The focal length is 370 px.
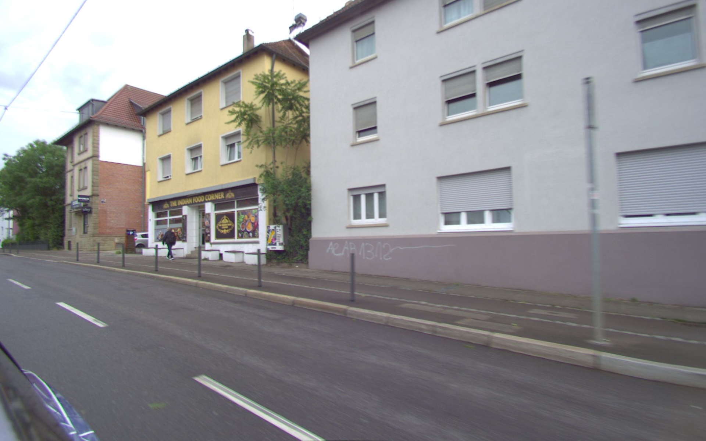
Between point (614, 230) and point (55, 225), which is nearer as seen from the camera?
point (614, 230)

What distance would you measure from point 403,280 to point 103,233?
2972 cm

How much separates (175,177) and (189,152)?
177 cm

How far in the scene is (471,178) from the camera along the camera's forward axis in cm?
1060

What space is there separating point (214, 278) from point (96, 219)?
85.3ft

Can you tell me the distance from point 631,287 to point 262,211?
13.2 m

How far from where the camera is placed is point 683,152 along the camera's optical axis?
7721 millimetres

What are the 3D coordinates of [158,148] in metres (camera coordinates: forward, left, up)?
(22.90, 11.81, 4.31)

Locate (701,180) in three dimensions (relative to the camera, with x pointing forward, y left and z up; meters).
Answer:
(7.54, -7.26, 0.77)

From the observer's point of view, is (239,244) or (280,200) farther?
(239,244)

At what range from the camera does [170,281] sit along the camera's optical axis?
1103cm

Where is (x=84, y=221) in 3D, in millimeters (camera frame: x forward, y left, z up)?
(32593, 23382, -205)

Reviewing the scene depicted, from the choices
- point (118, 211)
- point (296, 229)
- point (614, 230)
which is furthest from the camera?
point (118, 211)

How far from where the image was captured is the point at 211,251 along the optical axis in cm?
1869

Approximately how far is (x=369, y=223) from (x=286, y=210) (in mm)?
4422

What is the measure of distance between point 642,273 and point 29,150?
5426cm

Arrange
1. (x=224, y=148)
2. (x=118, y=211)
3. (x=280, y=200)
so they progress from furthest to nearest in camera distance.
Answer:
(x=118, y=211) > (x=224, y=148) > (x=280, y=200)

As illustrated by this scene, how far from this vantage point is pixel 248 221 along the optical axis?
17.2m

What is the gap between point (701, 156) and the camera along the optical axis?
24.7 ft

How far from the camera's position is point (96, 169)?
30.9 meters

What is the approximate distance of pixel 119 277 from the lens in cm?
1249

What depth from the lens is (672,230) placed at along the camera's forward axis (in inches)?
300

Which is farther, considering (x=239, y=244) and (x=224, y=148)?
(x=224, y=148)
